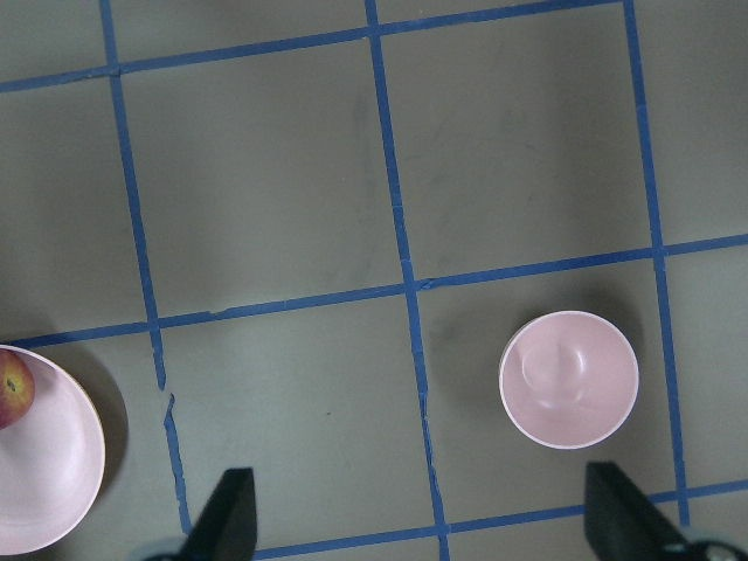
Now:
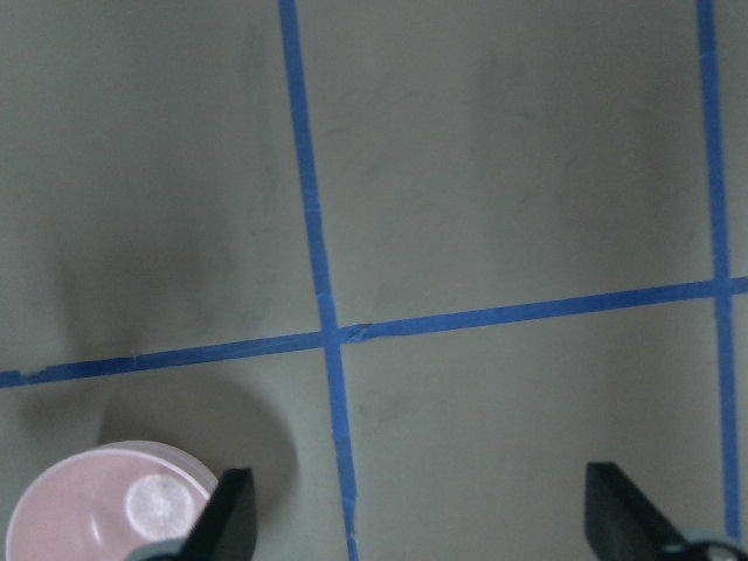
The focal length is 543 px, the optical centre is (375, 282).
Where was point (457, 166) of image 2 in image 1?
[488, 178]
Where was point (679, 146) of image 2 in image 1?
[626, 163]
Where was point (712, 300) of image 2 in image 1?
[652, 260]
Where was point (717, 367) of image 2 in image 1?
[657, 303]
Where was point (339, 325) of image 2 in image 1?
[415, 279]
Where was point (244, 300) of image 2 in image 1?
[355, 264]
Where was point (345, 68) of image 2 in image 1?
[418, 119]
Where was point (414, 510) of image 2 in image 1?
[464, 400]
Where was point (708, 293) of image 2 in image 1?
[649, 255]
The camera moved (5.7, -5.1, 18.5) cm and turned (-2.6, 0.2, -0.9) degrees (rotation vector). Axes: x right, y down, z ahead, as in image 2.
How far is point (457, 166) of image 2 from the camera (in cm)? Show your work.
Match in image 1: (488, 178)
Lens distortion: small
Without the rotation = (488, 178) rotated by (2.6, -0.2, 0.9) degrees = (489, 154)
Shift in x = 489 − 457 = 32 px
Pixels from centre = 489 − 375 = 114 px
Depth = (focal length × move right − pixels from centre × move ahead) ÷ shift = (543 × 5.7 − 114 × 18.5) ÷ 32 = (3095.1 − 2109) ÷ 32 = 986.1 ÷ 32 = 30.8 cm
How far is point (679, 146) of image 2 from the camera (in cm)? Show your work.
Match in image 1: (626, 163)
Lens distortion: small
Without the rotation = (626, 163) rotated by (2.6, -0.2, 0.9) degrees = (628, 141)
Shift in x = 628 − 679 = -51 px
Pixels from centre = 628 − 375 = 253 px
Depth = (focal length × move right − pixels from centre × move ahead) ÷ shift = (543 × 5.7 − 253 × 18.5) ÷ (-51) = (3095.1 − 4680.5) ÷ (-51) = -1585.4 ÷ (-51) = 31.1 cm
